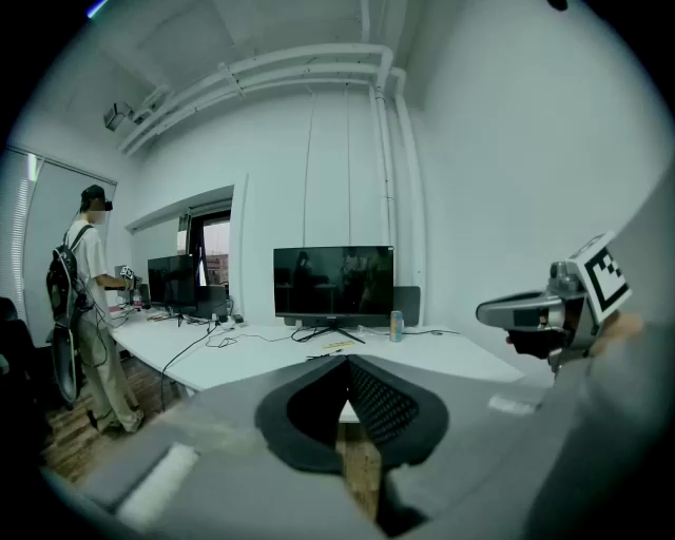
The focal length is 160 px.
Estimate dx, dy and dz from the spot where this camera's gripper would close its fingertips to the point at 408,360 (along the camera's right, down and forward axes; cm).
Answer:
(25.3, 28.5, 42.9)

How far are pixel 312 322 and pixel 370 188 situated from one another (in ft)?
3.017

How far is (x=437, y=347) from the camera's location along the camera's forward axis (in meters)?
0.602

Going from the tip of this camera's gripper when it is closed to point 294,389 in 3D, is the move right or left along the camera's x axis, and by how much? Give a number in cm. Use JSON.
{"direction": "left", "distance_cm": 2.8}

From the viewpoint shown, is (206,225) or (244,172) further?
(206,225)

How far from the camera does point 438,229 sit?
0.892 meters

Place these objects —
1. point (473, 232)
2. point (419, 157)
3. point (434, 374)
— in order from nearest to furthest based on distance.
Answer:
point (434, 374) < point (473, 232) < point (419, 157)

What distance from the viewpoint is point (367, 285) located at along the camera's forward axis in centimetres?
75.3

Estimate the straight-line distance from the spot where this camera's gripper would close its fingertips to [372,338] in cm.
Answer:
72.3

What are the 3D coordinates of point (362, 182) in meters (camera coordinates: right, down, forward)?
(0.143, -0.594, 0.970)

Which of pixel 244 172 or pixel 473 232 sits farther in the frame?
pixel 244 172

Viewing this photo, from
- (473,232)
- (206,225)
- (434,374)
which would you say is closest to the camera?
(434,374)

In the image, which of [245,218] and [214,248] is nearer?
[245,218]

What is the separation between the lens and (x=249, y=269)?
1012mm

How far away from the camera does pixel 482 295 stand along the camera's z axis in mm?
601

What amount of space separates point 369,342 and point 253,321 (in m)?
0.810

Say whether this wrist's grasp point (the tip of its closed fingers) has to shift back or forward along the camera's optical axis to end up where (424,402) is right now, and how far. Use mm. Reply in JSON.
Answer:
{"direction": "back", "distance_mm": 64}

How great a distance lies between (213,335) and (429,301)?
1.271m

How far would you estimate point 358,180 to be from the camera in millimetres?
970

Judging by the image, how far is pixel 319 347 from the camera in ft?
2.202

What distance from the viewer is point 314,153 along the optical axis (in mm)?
977

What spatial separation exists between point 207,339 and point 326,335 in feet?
2.083

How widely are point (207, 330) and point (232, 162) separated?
1.269m

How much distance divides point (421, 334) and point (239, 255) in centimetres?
123.6

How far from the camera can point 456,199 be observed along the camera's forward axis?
0.761 meters

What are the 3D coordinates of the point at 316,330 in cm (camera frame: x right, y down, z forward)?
(-13.2, 32.4, 84.4)

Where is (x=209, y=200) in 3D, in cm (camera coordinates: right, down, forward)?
(-119.5, -65.0, 113.2)
